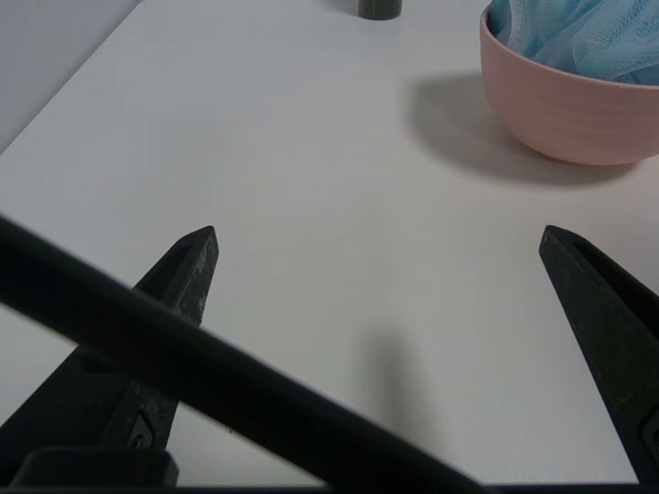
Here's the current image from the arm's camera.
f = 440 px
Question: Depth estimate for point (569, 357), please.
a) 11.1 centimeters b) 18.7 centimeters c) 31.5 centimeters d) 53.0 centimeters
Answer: b) 18.7 centimeters

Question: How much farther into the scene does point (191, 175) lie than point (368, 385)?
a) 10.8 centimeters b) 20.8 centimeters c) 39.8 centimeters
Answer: a) 10.8 centimeters

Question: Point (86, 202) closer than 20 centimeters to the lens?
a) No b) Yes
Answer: a) No

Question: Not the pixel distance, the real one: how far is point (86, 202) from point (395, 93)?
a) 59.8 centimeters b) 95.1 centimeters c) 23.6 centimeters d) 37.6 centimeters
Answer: c) 23.6 centimeters

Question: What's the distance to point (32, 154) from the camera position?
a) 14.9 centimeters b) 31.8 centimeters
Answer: b) 31.8 centimeters

